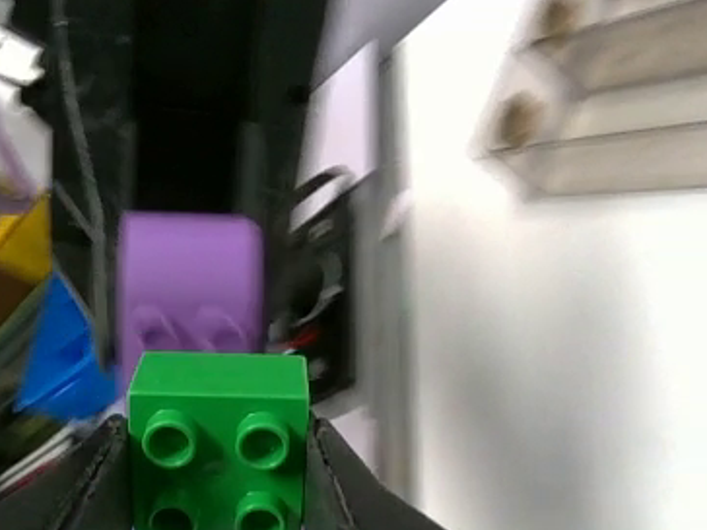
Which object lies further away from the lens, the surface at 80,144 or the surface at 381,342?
surface at 381,342
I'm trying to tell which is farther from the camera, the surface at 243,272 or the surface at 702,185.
surface at 702,185
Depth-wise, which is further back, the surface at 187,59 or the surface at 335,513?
surface at 187,59
